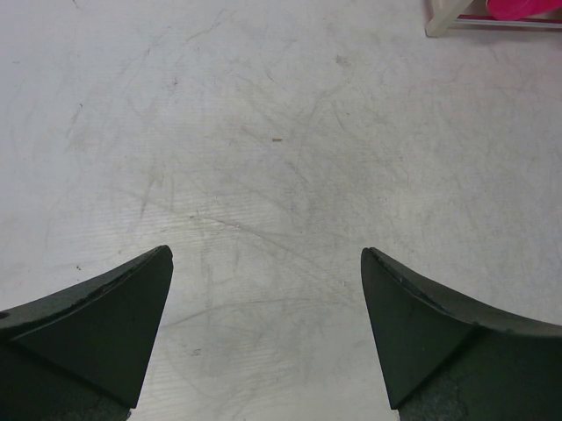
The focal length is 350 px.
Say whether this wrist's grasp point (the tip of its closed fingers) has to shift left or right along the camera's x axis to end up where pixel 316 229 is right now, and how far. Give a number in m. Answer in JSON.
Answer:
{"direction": "right", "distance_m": 0.045}

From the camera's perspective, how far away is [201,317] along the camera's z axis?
33.4 centimetres

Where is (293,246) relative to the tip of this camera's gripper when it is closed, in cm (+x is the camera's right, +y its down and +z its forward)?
(2.0, 1.6, 21.2)

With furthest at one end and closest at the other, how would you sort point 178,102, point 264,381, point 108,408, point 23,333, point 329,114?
1. point 329,114
2. point 178,102
3. point 264,381
4. point 108,408
5. point 23,333

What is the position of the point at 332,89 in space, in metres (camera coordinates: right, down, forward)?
(0.062, -0.144, 0.399)

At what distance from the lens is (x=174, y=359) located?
32.4cm

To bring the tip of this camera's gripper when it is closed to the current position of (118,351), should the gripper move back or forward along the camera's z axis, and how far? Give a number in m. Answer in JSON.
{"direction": "back", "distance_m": 0.050}

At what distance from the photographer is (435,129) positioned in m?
0.42

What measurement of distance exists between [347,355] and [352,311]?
0.04 meters

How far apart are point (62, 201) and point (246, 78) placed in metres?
0.23

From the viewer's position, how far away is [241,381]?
1.088 feet

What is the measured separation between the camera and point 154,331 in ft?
0.42

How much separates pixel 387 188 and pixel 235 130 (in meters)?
0.18

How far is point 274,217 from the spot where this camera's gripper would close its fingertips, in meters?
0.21

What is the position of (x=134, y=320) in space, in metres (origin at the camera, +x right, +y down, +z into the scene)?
(-0.047, 0.034, 0.111)

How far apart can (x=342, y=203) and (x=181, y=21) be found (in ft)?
0.88

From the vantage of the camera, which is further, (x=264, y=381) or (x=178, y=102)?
(x=178, y=102)

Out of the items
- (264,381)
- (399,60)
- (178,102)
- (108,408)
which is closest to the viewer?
(108,408)

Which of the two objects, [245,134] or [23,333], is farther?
[245,134]

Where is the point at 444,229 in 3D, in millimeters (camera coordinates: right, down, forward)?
(192, 17, 398)

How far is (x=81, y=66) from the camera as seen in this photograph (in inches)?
13.73

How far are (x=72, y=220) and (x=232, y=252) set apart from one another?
15.4cm

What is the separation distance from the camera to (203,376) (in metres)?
0.33

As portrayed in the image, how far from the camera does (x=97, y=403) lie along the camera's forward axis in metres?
0.09

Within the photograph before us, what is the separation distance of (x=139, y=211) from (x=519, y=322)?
12.89 inches

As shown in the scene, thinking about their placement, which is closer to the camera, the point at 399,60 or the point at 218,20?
the point at 218,20

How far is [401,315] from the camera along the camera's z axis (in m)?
0.10
